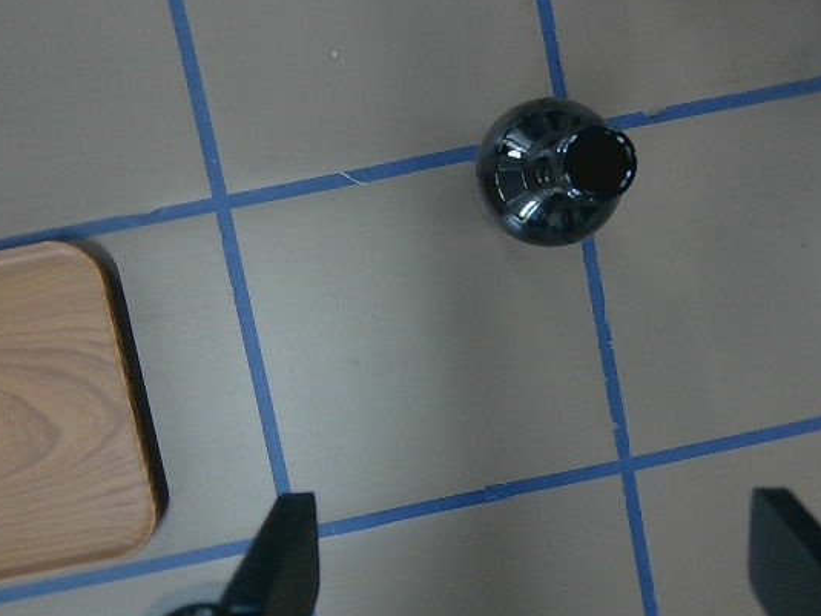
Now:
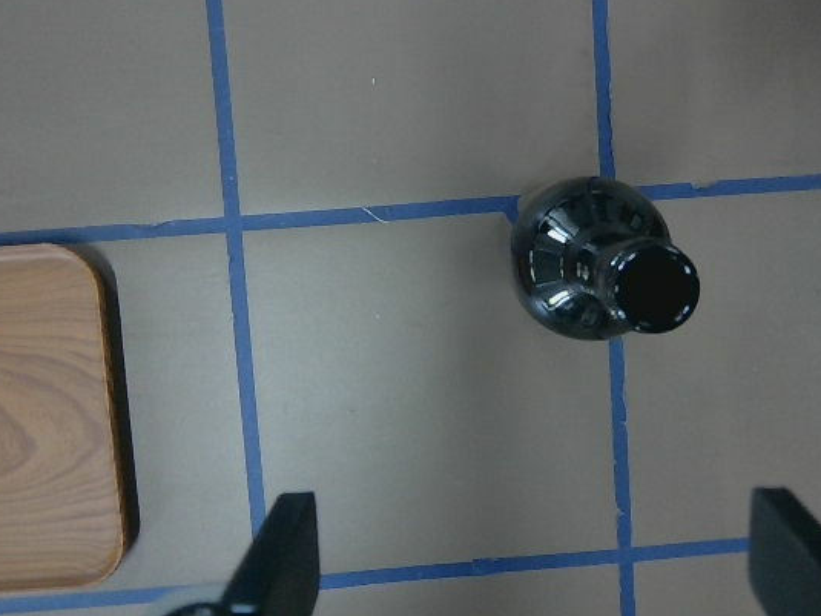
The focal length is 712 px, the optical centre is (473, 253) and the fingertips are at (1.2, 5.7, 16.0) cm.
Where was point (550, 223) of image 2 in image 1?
[509, 144]
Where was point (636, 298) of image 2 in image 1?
[583, 174]
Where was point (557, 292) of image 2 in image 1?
[525, 204]
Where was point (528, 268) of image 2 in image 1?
[496, 189]
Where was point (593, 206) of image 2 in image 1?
[544, 120]
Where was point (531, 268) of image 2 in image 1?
[499, 188]
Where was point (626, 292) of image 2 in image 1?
[574, 169]
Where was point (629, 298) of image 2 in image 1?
[577, 175]
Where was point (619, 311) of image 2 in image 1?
[572, 189]
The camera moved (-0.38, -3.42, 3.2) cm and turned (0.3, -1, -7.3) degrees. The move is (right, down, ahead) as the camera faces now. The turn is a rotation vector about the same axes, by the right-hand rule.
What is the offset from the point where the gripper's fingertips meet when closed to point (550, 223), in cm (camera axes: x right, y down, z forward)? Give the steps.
Match in image 1: (509, 144)
Lens distortion: small
Without the rotation = (509, 144) rotated by (-0.3, 1, 7.3) degrees = (535, 154)
Shift in y = 154 - 223 = -69 px
Pixels from centre = 154 - 253 = -99 px
Depth = (focal length * move down - pixels from centre * move ahead) / shift = (712 * (-3.42) - (-99) * 3.2) / (-69) = (-2435.04 - (-316.8)) / (-69) = -2118.24 / (-69) = 30.7 cm
Right of the camera = (x - centre x) * depth / focal length = (550 - 473) * 30.7 / 712 = 3.3 cm
Down from the camera = (y - centre y) * depth / focal length = (223 - 253) * 30.7 / 712 = -1.3 cm
From the fingertips = (right, down, depth) - fingertips = (3.3, -1.3, 30.7) - (1.2, 5.7, 16.0) = (2.1, -7.0, 14.7) cm
Between the fingers? no
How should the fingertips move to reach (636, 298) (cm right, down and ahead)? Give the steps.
Match in image 1: (583, 174)
Lens distortion: small
Without the rotation = (583, 174) rotated by (-0.3, 1, 7.3) degrees = (605, 193)
Shift in y = 193 - 298 = -105 px
Pixels from centre = 193 - 253 = -60 px
Depth = (focal length * move down - pixels from centre * move ahead) / shift = (712 * (-3.42) - (-60) * 3.2) / (-105) = (-2435.04 - (-192)) / (-105) = -2243.04 / (-105) = 21.4 cm
Right of the camera = (x - centre x) * depth / focal length = (636 - 473) * 21.4 / 712 = 4.9 cm
Down from the camera = (y - centre y) * depth / focal length = (298 - 253) * 21.4 / 712 = 1.4 cm
From the fingertips = (right, down, depth) - fingertips = (4.9, 1.4, 21.4) - (1.2, 5.7, 16.0) = (3.7, -4.3, 5.4) cm
Between the fingers? no
